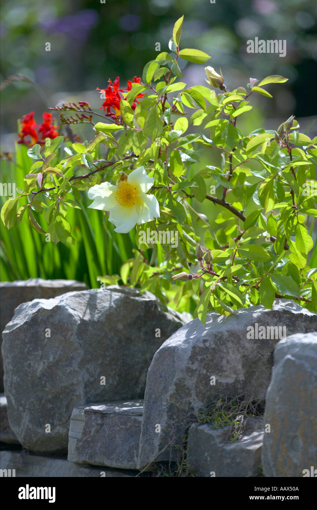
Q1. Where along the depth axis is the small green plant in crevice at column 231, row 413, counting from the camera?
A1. 97.1 cm

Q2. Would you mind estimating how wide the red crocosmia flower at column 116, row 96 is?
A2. 7.0 cm

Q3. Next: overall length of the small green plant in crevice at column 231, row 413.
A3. 9.1 cm

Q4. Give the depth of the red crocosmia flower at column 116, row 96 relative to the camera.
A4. 108.9 cm

